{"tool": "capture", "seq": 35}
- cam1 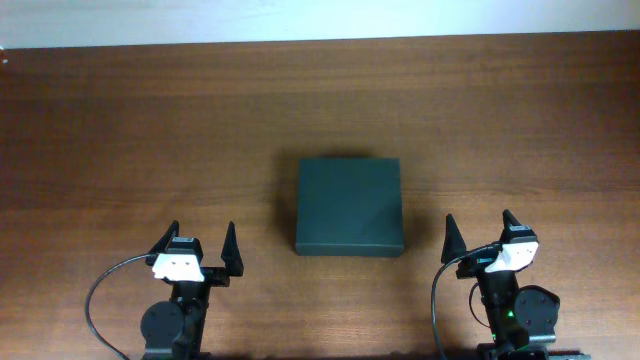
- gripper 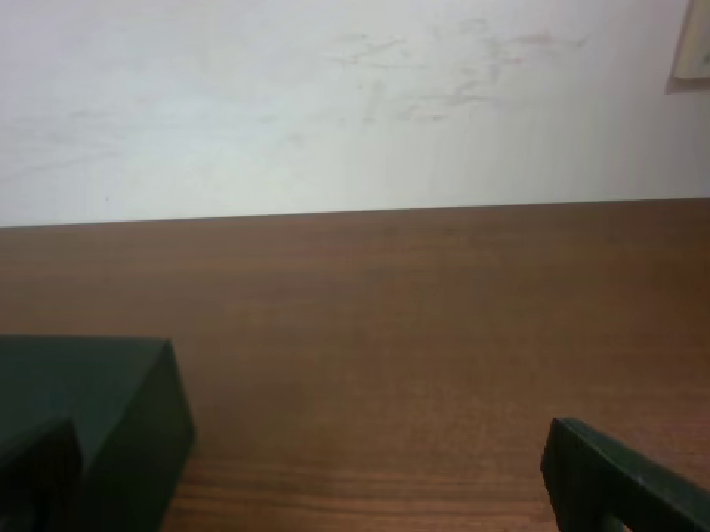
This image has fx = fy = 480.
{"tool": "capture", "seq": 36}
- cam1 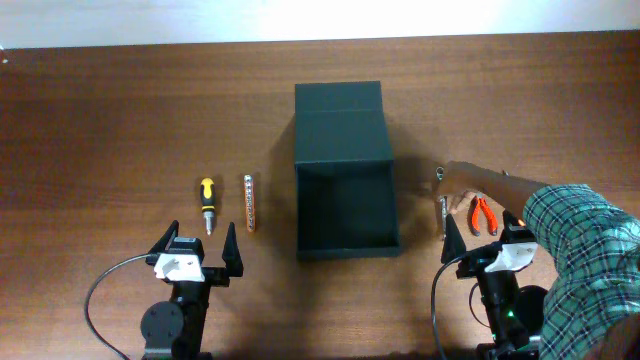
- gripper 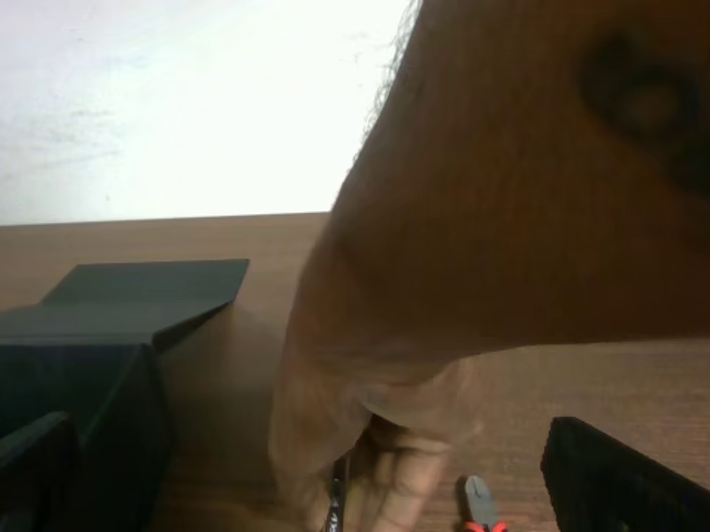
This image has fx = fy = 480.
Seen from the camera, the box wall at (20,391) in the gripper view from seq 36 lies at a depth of 30.6 centimeters.
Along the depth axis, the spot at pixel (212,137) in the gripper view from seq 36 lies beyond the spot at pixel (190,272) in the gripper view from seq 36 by 8.1 centimeters.
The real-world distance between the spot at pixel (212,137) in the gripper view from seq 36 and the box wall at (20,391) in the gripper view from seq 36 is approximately 38.3 centimeters.
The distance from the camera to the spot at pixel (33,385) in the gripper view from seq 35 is 24.7 centimeters.
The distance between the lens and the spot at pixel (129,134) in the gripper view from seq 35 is 59.0 centimeters.
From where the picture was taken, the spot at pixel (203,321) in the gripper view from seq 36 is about 44.1 centimeters away.
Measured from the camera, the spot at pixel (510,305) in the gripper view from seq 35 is 45.4 centimeters away.
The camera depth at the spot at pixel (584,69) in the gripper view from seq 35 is 55.8 centimeters.
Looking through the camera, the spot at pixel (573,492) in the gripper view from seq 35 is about 8.8 centimeters away.
